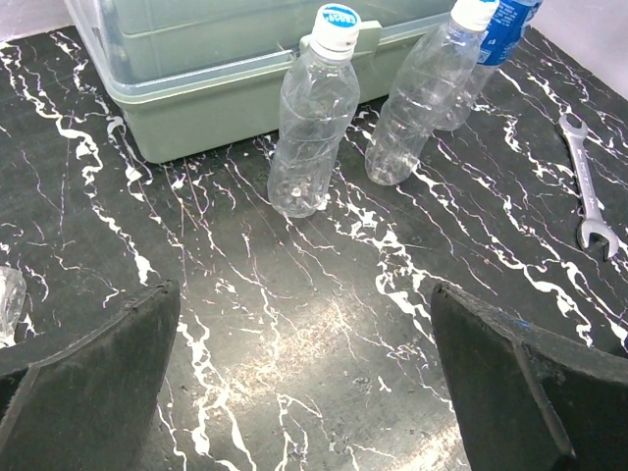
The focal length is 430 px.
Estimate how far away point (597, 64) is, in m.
0.670
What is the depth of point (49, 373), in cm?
7.6
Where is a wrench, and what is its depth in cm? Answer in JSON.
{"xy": [594, 226], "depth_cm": 49.8}
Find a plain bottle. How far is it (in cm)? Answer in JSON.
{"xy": [319, 92], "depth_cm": 30.8}
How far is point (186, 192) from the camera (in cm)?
44.3
